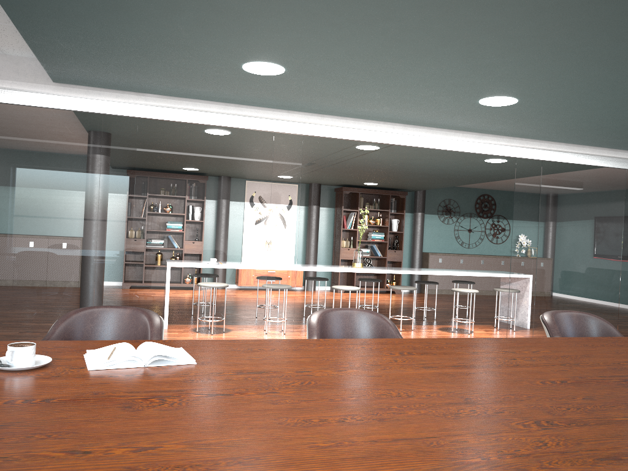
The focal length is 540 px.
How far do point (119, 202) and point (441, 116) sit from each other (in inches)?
98.2

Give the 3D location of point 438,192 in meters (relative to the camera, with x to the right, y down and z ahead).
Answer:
(2.58, -0.90, 11.28)

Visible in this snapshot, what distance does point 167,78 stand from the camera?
3472 mm

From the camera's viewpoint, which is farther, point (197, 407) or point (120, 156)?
point (120, 156)

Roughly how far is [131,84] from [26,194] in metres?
1.08

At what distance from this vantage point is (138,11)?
241cm

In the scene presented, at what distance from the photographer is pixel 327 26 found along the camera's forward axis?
247 cm

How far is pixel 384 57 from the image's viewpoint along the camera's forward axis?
9.38ft

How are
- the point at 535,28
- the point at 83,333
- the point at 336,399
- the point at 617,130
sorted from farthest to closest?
the point at 617,130 → the point at 535,28 → the point at 83,333 → the point at 336,399

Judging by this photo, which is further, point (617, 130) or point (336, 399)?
point (617, 130)

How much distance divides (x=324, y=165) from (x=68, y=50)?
15.5ft

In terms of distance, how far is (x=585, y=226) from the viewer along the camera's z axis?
17.0ft

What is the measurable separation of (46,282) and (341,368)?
3.02 m

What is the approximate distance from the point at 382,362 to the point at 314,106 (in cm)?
273

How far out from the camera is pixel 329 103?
12.8 ft

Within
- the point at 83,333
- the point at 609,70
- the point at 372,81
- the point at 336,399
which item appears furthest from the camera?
the point at 372,81

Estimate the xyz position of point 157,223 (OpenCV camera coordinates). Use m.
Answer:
(-1.17, -0.09, 4.06)

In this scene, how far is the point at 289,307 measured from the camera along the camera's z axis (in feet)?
14.4

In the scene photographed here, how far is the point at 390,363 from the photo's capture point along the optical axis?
166cm

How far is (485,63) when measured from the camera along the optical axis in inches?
113

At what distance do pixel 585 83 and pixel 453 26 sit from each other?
3.94ft

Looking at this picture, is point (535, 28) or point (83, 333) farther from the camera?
point (535, 28)

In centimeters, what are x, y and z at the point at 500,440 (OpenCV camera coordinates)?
(36, 40, 107)
